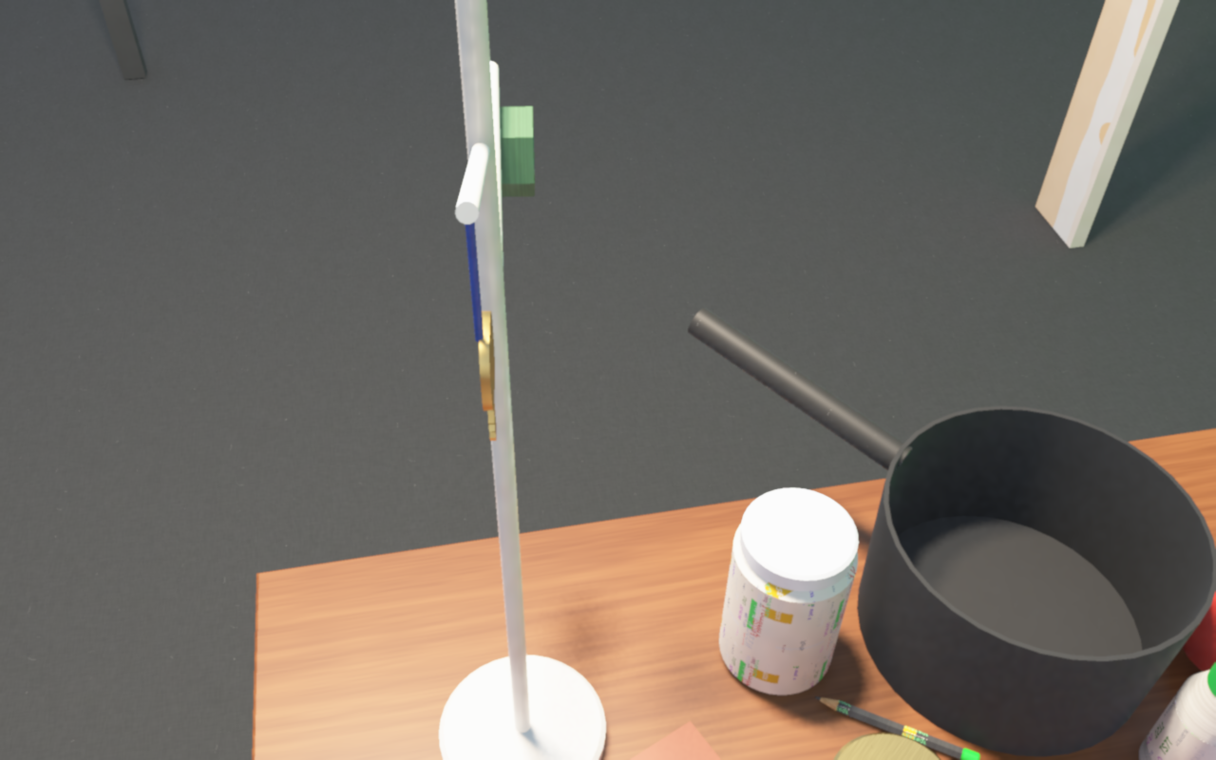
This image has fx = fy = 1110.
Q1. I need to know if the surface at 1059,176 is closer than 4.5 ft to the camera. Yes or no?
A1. No

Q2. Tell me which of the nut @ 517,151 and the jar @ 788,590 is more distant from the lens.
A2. The jar

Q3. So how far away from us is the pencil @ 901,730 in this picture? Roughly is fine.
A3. 2 ft

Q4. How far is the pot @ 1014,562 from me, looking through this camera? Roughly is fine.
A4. 3 ft

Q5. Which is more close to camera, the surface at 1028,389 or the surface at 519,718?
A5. The surface at 519,718

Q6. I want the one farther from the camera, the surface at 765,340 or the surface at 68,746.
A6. The surface at 765,340

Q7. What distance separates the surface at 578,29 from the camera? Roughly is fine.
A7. 10 ft

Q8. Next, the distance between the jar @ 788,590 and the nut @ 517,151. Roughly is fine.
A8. 1 ft

